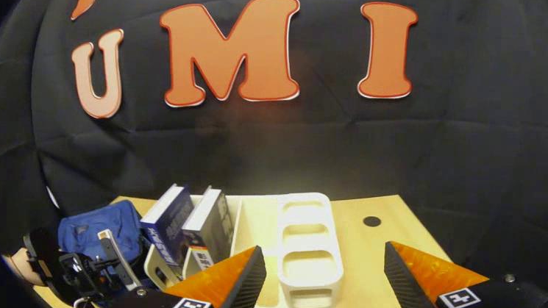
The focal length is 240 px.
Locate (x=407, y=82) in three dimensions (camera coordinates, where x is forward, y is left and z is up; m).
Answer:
(0.563, -0.372, 0.231)

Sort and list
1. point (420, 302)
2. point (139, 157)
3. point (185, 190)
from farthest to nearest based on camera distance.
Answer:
1. point (139, 157)
2. point (185, 190)
3. point (420, 302)

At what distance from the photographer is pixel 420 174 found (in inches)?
27.49

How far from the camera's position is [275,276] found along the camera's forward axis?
47.4 cm

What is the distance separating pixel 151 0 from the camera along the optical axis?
0.471 m

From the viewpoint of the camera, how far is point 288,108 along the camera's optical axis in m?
0.613

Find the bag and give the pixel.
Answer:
(95, 231)

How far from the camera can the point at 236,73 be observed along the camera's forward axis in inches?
22.26

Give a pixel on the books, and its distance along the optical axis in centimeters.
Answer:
(195, 223), 34.2 centimeters

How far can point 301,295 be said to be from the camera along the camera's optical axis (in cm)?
35.7

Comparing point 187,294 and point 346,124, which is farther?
point 346,124

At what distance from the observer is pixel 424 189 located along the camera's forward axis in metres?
0.722

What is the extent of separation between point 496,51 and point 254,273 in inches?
35.80

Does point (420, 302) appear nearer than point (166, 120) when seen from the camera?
Yes

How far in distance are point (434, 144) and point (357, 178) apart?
11.70 inches

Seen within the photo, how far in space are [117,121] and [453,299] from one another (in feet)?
2.725

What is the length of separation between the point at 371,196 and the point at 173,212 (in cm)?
62.5

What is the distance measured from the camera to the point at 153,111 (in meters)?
0.624

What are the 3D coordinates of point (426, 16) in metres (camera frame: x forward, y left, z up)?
(0.466, -0.423, 0.459)
